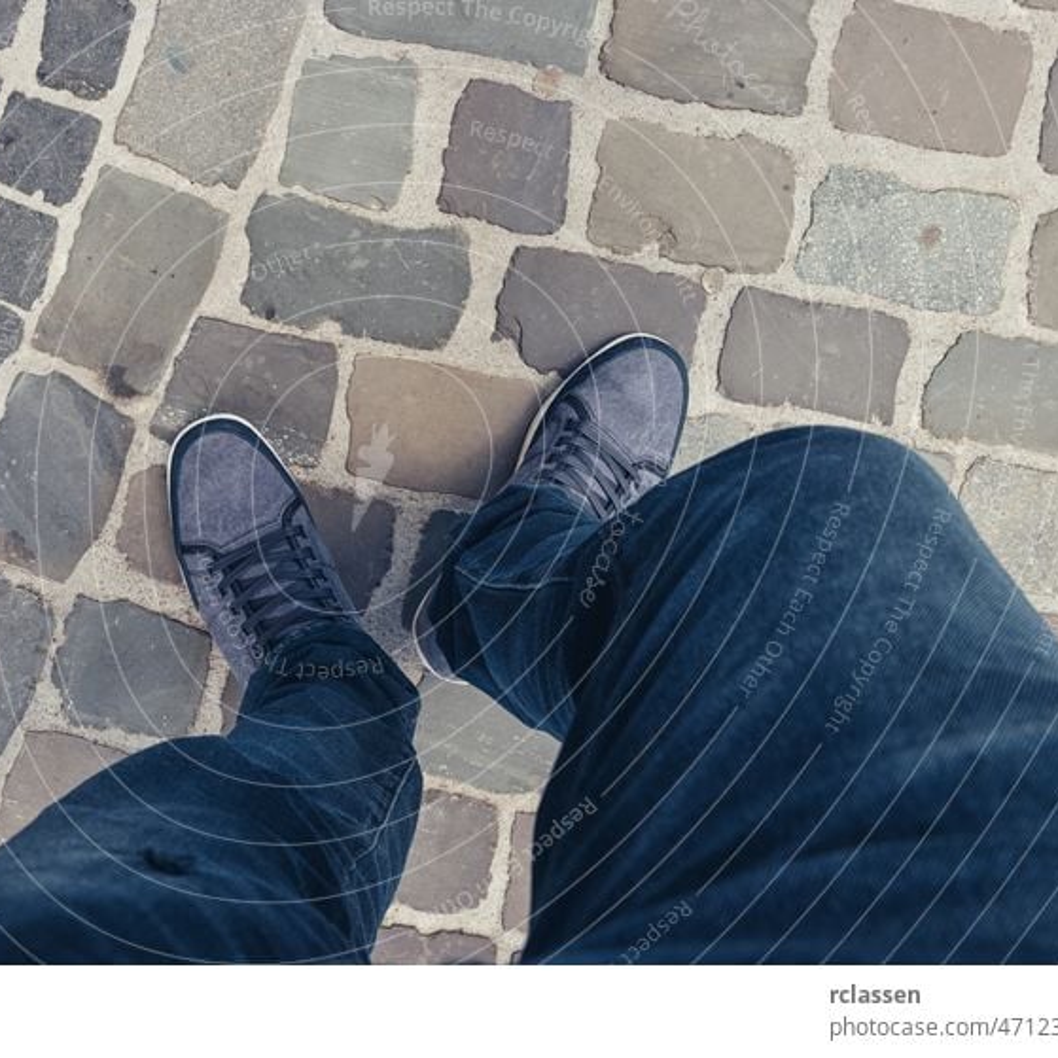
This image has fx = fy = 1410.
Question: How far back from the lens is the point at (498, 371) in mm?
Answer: 1032mm

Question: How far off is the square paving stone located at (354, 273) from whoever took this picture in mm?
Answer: 1021mm

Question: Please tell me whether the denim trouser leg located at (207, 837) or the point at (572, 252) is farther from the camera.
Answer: the point at (572, 252)

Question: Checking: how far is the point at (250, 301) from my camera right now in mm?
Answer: 1022mm

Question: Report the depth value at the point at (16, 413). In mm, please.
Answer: 1020mm

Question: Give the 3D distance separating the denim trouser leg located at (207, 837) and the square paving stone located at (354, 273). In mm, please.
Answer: 420mm

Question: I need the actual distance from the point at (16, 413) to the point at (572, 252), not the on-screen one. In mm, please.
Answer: 421mm

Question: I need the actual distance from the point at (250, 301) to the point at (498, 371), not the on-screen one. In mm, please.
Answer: 188mm

